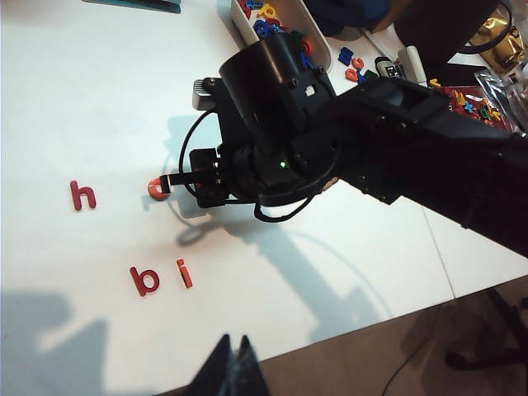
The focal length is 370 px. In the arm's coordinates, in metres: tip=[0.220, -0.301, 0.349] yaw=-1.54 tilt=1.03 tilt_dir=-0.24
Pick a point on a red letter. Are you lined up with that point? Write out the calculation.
Red letter: pixel (143, 289)
Spot straight below the gripper: (119, 376)
Gap right in the image ≈ 0.008 m
Gap up in the image ≈ 0.082 m
Image right, in the arm's axes = (cos(yaw), sin(yaw)) = (cos(-1.54), sin(-1.54)) = (0.031, -1.000)
Image up, in the arm's axes = (-sin(yaw), cos(yaw)) = (1.000, 0.031)
Move = gap right * image right + gap up * image up = 0.008 * (0.031, -1.000) + 0.082 * (1.000, 0.031) = (0.082, -0.005) m
Goal = tip + move = (0.220, -0.301) + (0.082, -0.005) = (0.302, -0.306) m
Distance to move = sqrt(0.082^2 + (-0.005)^2) = 0.082 m
Lined up (within 0.02 m)? 0.082 >= 0.02, so no
